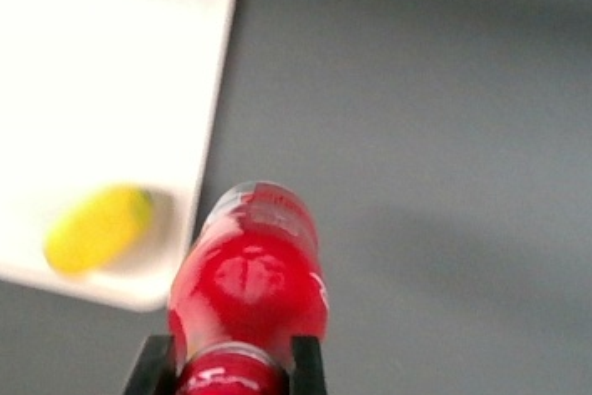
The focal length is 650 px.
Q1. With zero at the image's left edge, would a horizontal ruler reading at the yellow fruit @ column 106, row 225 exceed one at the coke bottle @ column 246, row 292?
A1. No.

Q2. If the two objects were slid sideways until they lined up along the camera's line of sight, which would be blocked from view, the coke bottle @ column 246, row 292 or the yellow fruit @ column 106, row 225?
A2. The yellow fruit.

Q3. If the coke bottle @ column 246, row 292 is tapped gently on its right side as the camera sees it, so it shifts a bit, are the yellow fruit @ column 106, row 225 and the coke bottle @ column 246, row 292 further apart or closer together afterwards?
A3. Closer together.

